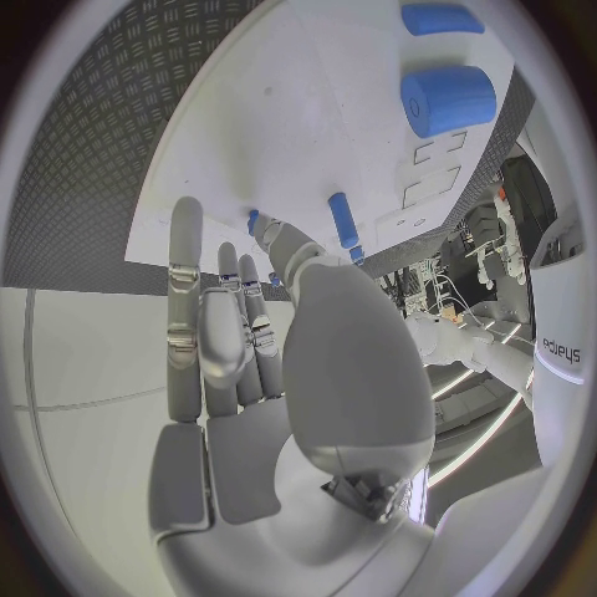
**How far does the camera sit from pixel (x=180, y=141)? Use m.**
0.067m

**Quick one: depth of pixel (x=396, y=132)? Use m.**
0.087m

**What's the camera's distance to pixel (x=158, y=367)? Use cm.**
80.1cm

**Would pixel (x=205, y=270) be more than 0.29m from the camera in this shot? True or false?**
false

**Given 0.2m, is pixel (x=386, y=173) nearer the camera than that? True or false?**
true

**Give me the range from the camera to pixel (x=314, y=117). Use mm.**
77mm

